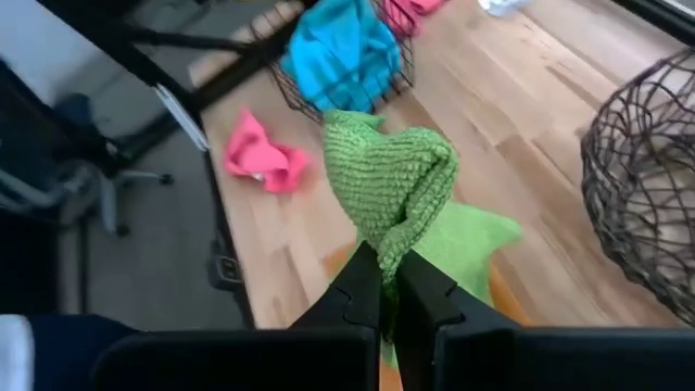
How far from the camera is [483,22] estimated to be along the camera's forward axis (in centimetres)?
61.8

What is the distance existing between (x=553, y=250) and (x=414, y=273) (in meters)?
0.42

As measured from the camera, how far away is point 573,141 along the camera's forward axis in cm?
47.5

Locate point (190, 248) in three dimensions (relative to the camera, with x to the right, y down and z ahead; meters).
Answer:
(-0.859, 0.271, 1.851)

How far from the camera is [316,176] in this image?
0.63 m

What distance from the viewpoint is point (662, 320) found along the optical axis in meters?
0.37

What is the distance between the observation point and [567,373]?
0.117ft

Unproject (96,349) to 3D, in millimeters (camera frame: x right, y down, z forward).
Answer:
(-547, 324, 741)

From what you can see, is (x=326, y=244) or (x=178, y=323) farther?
(x=178, y=323)

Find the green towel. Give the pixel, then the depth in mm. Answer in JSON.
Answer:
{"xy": [382, 241], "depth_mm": 97}

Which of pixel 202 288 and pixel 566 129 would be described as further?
pixel 202 288

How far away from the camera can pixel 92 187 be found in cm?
234.2

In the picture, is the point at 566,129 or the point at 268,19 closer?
the point at 566,129

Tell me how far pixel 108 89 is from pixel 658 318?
12.302ft

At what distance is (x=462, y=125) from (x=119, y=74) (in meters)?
3.46

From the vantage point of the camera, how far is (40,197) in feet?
6.03

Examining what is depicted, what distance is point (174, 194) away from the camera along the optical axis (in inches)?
81.60

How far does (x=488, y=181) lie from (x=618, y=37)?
28.7cm
